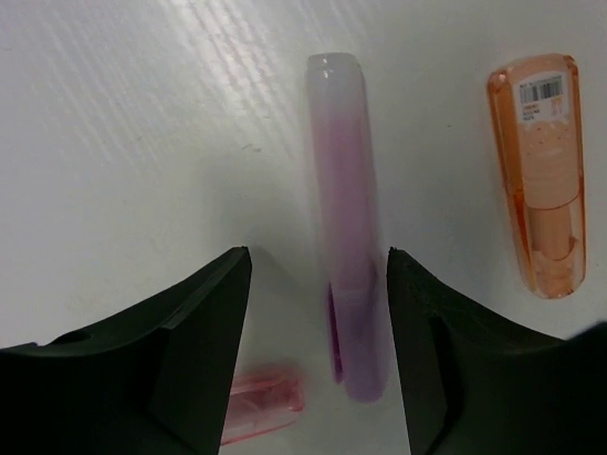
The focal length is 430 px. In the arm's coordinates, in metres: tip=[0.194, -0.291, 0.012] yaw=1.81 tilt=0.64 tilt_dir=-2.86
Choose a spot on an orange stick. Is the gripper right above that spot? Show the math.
Orange stick: pixel (535, 173)
Where the gripper would land: (316, 253)
Gap right in the picture ≈ 0.072 m
Gap up in the picture ≈ 0.030 m
Picture right, in the arm's axes = (cos(yaw), sin(yaw)) = (cos(1.81), sin(1.81)) = (-0.237, 0.972)
Picture up, in the arm's axes = (-sin(yaw), cos(yaw)) = (-0.972, -0.237)
Move = gap right × picture right + gap up × picture up = 0.072 × (-0.237, 0.972) + 0.030 × (-0.972, -0.237) = (-0.046, 0.063) m
New position = tip + move = (0.194, -0.291) + (-0.046, 0.063) = (0.148, -0.228) m
Length of the move = √((-0.046)² + 0.063²) = 0.078 m
Lined up (within 0.02 m)? 0.078 ≥ 0.02, so no
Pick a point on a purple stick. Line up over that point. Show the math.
Purple stick: pixel (346, 228)
Where the gripper would land: (316, 253)
Gap right in the picture ≈ 0.011 m
Gap up in the picture ≈ 0.011 m
Picture right, in the arm's axes = (cos(yaw), sin(yaw)) = (cos(1.81), sin(1.81)) = (-0.237, 0.972)
Picture up, in the arm's axes = (-sin(yaw), cos(yaw)) = (-0.972, -0.237)
Move = gap right × picture right + gap up × picture up = 0.011 × (-0.237, 0.972) + 0.011 × (-0.972, -0.237) = (-0.013, 0.008) m
New position = tip + move = (0.194, -0.291) + (-0.013, 0.008) = (0.181, -0.283) m
Length of the move = √((-0.013)² + 0.008²) = 0.015 m
Already lined up (within 0.02 m)? 0.015 < 0.02, so yes
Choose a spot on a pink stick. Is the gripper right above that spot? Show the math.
Pink stick: pixel (259, 395)
Where the gripper would land: (316, 253)
Gap right in the picture ≈ -0.022 m
Gap up in the picture ≈ -0.054 m
Picture right, in the arm's axes = (cos(yaw), sin(yaw)) = (cos(1.81), sin(1.81)) = (-0.237, 0.972)
Picture up, in the arm's axes = (-sin(yaw), cos(yaw)) = (-0.972, -0.237)
Move = gap right × picture right + gap up × picture up = -0.022 × (-0.237, 0.972) + (-0.054) × (-0.972, -0.237) = (0.058, -0.009) m
New position = tip + move = (0.194, -0.291) + (0.058, -0.009) = (0.252, -0.300) m
Length of the move = √(0.058² + (-0.009)²) = 0.059 m
Lined up (within 0.02 m)? 0.059 ≥ 0.02, so no
